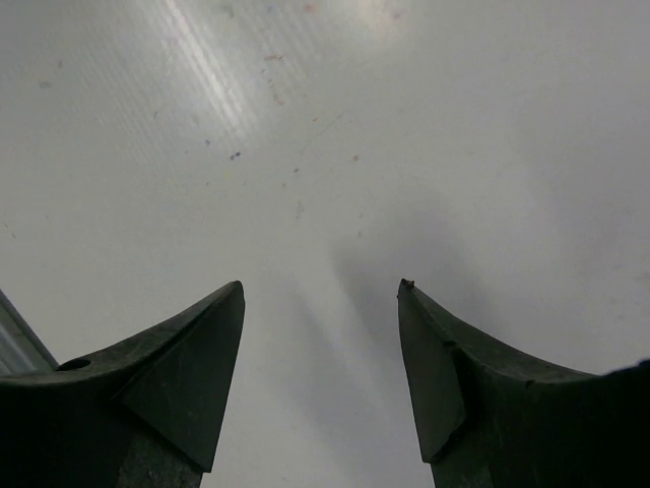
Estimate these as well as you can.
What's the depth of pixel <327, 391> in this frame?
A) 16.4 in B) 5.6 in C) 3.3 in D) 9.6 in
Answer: D
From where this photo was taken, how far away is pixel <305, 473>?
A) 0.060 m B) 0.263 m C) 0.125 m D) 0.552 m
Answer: B
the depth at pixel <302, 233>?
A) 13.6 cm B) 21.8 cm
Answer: B
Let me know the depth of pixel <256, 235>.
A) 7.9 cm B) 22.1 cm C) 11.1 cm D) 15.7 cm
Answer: B
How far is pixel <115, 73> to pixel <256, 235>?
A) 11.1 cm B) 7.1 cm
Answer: A
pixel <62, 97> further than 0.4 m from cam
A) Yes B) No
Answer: B
